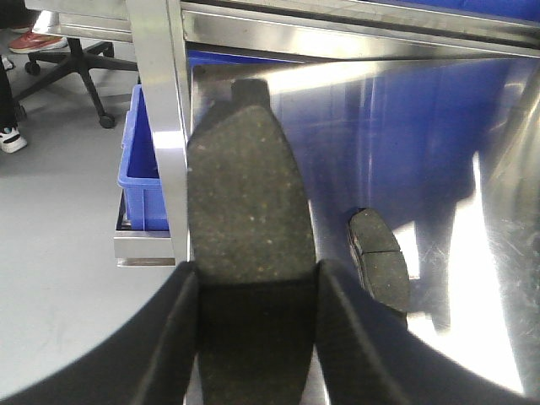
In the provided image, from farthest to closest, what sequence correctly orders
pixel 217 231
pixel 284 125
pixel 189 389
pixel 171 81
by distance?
pixel 171 81 → pixel 284 125 → pixel 189 389 → pixel 217 231

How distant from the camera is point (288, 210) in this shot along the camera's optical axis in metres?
0.113

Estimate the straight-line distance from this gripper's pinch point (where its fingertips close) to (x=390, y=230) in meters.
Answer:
0.262

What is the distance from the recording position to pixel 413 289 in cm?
32.8

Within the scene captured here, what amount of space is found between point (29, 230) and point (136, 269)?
14.99 inches

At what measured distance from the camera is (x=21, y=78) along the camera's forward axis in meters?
1.868

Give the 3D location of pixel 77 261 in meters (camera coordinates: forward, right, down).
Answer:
(1.263, -0.555, 0.233)

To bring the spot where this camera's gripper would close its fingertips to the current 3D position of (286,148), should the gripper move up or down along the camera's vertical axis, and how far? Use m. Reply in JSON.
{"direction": "up", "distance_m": 0.040}

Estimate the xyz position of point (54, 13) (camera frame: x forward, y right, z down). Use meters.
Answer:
(0.557, -0.275, -0.228)

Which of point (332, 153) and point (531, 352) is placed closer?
point (531, 352)

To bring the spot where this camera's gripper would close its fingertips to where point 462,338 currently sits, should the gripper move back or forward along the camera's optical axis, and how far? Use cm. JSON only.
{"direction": "forward", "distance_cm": 18.0}

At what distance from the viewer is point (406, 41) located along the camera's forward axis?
588 millimetres

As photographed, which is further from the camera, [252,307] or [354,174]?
[354,174]

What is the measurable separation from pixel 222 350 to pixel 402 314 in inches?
8.74

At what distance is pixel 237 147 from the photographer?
0.361ft

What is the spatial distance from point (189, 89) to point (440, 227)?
384 mm

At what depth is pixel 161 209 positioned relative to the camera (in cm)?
84.6

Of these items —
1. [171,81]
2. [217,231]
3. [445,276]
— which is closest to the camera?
[217,231]

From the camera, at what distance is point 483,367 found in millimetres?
286

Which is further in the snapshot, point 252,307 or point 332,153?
point 332,153

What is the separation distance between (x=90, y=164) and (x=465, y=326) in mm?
1467

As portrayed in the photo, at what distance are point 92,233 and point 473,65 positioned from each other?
45.61 inches

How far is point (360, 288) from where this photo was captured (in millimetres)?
100

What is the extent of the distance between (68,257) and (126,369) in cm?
134.0

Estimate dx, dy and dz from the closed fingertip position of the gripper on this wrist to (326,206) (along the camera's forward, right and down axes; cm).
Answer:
(26.8, 6.1, -0.9)

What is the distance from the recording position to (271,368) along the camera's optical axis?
0.118 metres

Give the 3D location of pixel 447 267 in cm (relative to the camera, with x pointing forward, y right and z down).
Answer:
(34.5, 15.4, 6.9)
